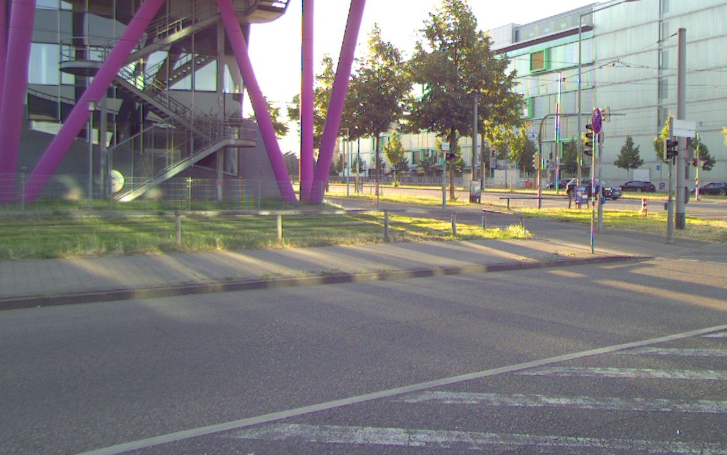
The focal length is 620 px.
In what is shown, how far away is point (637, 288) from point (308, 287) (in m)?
4.89

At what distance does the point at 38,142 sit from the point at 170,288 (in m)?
28.8

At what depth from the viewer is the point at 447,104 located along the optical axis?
3667 cm

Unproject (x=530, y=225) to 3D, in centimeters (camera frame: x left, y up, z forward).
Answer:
(-551, 7, 2006)

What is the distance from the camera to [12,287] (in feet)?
28.0

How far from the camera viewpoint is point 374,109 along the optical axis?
4651 centimetres

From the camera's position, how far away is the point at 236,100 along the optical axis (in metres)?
36.2

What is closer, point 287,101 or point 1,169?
point 1,169

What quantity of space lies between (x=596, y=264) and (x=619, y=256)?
1.97 meters

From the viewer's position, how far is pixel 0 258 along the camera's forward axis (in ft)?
35.4

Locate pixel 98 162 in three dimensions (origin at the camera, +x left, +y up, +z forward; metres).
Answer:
(12.61, 3.04, 30.80)

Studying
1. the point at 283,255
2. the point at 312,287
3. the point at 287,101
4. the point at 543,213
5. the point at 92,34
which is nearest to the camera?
the point at 312,287

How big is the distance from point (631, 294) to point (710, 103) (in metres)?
75.6

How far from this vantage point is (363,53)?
49210 mm

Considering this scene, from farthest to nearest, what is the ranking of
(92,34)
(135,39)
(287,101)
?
(287,101)
(135,39)
(92,34)

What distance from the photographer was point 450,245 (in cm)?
1368

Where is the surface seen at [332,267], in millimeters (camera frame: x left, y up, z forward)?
(491, -633, 10449)

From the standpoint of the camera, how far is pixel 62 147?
33996 millimetres

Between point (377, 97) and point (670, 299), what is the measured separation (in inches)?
1739

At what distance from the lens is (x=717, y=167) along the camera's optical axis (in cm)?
7114

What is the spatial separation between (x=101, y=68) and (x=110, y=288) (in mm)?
22647

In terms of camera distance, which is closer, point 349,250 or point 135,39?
point 349,250
